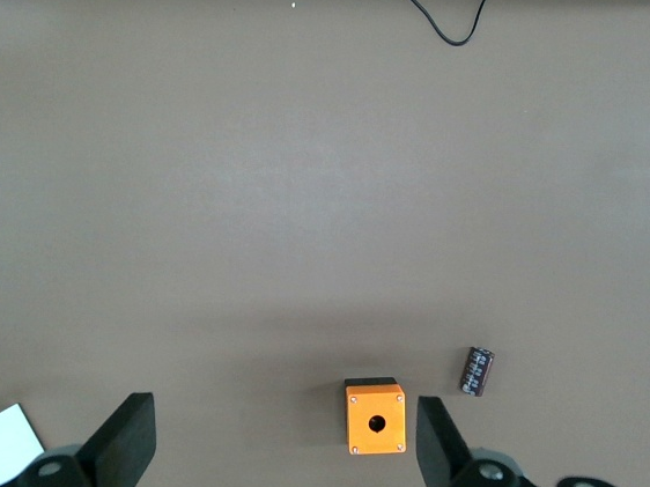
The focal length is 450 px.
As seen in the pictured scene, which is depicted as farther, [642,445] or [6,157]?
[642,445]

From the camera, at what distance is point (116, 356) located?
2.007 feet

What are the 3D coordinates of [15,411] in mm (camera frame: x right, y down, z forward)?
(-418, 227, 593)

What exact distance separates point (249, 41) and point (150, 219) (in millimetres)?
277

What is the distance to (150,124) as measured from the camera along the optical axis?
604 mm

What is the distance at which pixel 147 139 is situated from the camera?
1.984ft

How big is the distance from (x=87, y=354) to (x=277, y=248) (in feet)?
0.99

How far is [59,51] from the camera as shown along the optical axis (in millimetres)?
596

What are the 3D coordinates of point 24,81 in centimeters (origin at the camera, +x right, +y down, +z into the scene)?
(-40.6, -21.9, 59.5)

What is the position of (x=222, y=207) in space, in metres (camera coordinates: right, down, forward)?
(-0.140, -0.049, 0.611)

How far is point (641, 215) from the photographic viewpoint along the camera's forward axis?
0.64 metres

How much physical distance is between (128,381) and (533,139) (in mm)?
657

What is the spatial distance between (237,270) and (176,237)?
0.10 metres

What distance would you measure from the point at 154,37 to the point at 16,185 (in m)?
0.28

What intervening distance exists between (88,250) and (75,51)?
270 millimetres

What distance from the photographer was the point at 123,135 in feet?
1.98

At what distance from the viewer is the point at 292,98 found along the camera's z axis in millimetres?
611

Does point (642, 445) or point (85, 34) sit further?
point (642, 445)

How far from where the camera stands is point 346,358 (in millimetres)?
625

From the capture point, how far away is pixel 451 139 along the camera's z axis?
0.62 m
